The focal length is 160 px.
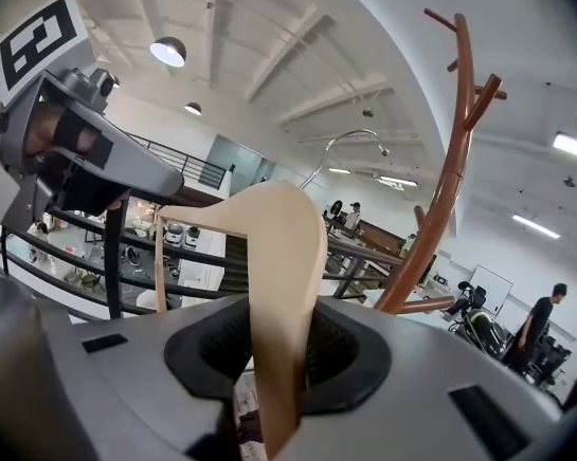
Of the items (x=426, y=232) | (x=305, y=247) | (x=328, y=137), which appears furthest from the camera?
(x=328, y=137)

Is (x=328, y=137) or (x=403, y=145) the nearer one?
(x=403, y=145)

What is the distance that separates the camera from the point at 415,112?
88.7cm

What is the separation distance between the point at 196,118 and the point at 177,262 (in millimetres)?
4822

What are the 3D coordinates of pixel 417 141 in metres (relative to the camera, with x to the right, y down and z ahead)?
(2.831, -1.860, 2.624)

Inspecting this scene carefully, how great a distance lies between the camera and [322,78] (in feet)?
8.18

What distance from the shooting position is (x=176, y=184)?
0.10m

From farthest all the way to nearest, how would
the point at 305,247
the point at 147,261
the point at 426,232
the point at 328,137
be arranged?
the point at 328,137 → the point at 147,261 → the point at 426,232 → the point at 305,247

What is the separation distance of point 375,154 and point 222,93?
5.35 metres

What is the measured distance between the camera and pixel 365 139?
3.74 meters

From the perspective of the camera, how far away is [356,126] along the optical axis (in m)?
3.58

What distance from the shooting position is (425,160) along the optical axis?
3167mm

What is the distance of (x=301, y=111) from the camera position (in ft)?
12.52

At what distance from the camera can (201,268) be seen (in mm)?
3769

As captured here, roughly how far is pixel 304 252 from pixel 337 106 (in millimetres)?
4413

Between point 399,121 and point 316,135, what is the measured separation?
320.2 centimetres

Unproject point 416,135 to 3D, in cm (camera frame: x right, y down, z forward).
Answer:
(274.2, -192.5, 253.1)

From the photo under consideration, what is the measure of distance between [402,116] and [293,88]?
2.67 m

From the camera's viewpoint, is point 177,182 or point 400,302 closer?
point 177,182

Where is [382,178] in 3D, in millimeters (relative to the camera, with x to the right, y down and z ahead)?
(3015, -1613, 4531)

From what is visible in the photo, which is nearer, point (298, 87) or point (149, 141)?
point (298, 87)

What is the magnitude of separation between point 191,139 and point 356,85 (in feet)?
17.49

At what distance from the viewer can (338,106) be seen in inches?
122.36
